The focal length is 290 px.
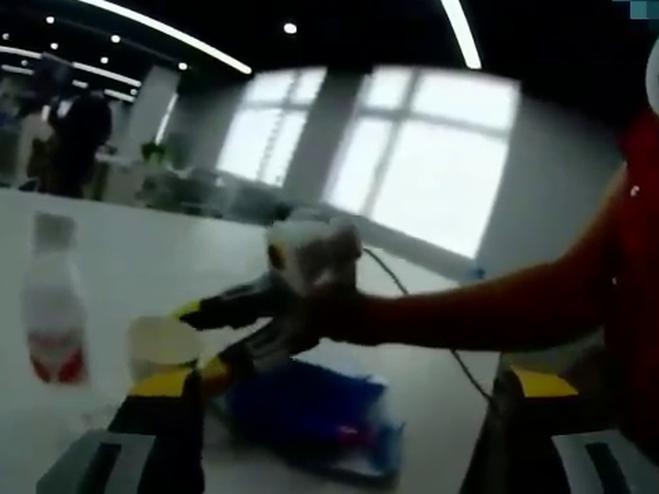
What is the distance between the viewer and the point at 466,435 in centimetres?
29.7

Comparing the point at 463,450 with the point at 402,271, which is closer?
the point at 463,450

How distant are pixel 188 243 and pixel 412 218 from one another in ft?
7.183

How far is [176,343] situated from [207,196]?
2.929 m

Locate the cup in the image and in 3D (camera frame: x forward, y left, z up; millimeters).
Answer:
(161, 343), at (202, 140, -78)

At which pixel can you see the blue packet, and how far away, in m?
(305, 410), 0.238 m

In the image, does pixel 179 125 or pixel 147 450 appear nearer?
pixel 147 450

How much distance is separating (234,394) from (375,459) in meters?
0.146

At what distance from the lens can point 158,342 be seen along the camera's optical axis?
7.92 inches

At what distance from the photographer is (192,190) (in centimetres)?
287.2

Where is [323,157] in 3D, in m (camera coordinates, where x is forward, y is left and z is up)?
(3.244, 0.079, 1.032)

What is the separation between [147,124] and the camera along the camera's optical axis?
4.471m

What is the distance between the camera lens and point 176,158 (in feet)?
17.522

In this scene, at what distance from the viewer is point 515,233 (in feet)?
6.668

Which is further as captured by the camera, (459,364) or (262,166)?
(262,166)

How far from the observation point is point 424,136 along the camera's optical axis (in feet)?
8.426

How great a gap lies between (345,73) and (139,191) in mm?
2774

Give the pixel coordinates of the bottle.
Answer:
(54, 299)

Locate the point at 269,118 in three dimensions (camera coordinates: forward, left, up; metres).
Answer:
(3.864, 0.882, 1.844)

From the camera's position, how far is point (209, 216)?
279.4 cm
